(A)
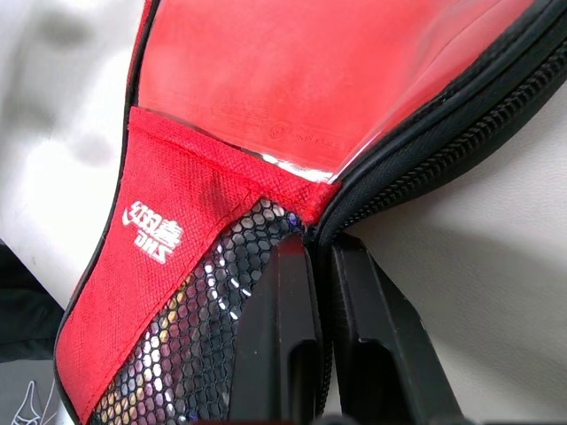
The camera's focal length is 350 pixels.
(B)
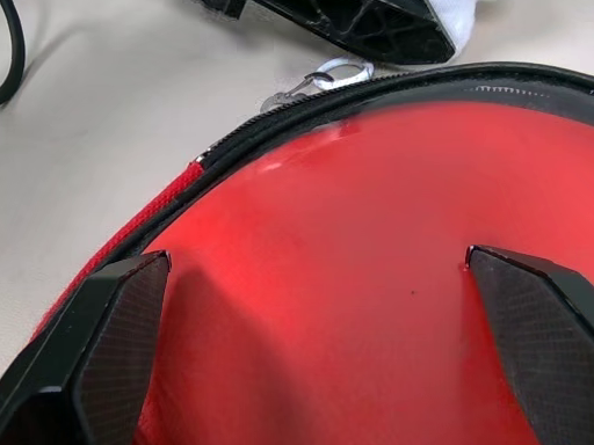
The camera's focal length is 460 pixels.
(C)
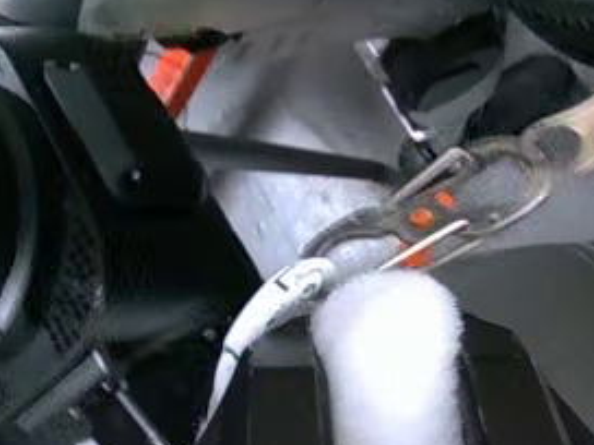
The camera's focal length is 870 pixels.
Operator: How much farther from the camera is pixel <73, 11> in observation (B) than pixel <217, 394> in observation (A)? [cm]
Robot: 7.9 cm
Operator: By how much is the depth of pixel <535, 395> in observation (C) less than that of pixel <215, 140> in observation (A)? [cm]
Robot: 4.2 cm
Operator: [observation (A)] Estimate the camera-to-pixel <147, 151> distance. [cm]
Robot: 13.6 cm
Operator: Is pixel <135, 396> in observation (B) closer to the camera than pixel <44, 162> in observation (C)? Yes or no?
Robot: Yes
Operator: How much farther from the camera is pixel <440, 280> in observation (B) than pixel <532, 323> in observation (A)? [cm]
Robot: 2.1 cm
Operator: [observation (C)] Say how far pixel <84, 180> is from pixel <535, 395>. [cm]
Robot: 11.3 cm
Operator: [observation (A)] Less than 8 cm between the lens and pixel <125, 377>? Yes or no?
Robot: No
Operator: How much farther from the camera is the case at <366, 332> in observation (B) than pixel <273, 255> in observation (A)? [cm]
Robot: 2.1 cm
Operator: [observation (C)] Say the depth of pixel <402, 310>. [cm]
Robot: 8.5 cm
